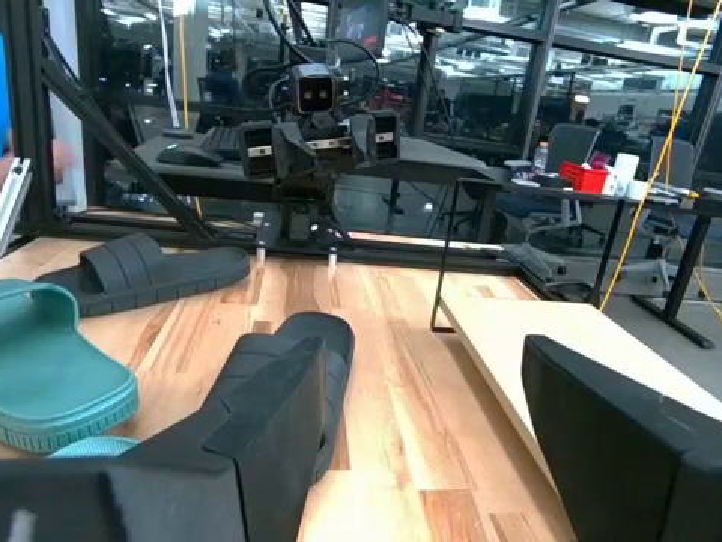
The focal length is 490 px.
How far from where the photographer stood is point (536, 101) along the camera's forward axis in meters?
3.484

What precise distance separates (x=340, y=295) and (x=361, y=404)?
0.768 ft

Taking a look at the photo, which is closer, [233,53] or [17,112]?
[17,112]

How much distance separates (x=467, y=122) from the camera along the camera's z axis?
3.545 meters

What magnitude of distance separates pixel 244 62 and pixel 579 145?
2122mm

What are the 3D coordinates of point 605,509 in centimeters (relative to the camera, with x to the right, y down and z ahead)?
(3.8, 3.7, 7.3)

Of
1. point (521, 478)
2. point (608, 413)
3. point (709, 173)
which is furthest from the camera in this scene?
point (709, 173)

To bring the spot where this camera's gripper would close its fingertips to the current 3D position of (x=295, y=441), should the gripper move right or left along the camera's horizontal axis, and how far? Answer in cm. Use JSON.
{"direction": "left", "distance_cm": 2.7}

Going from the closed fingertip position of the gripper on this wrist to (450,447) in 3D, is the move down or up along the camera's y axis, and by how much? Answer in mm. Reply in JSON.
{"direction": "down", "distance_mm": 119}

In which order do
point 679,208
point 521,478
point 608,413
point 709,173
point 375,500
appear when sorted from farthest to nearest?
point 709,173
point 679,208
point 521,478
point 375,500
point 608,413

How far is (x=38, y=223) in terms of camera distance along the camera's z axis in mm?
703

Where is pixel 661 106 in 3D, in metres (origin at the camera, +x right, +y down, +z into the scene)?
(2.276, -1.250, 3.580)

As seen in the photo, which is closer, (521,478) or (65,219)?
(521,478)

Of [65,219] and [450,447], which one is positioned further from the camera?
[65,219]

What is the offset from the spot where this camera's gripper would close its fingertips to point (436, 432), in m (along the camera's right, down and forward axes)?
(0.046, 0.112, 0.286)

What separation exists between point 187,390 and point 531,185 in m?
2.271

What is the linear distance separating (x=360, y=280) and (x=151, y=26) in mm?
3113

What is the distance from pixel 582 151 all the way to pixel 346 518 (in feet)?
9.512

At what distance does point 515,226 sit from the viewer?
3756 millimetres

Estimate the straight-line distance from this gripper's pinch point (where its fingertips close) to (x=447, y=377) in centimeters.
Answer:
38.6

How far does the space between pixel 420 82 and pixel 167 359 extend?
1261 mm

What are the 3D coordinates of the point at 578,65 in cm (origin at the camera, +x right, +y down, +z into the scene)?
(158.1, -149.2, 346.9)

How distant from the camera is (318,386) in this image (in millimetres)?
95

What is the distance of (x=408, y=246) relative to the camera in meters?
0.847

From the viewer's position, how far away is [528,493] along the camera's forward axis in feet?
1.122

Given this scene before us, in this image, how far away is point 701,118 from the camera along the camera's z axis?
3.686 m

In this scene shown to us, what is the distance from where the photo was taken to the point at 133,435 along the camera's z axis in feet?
1.158
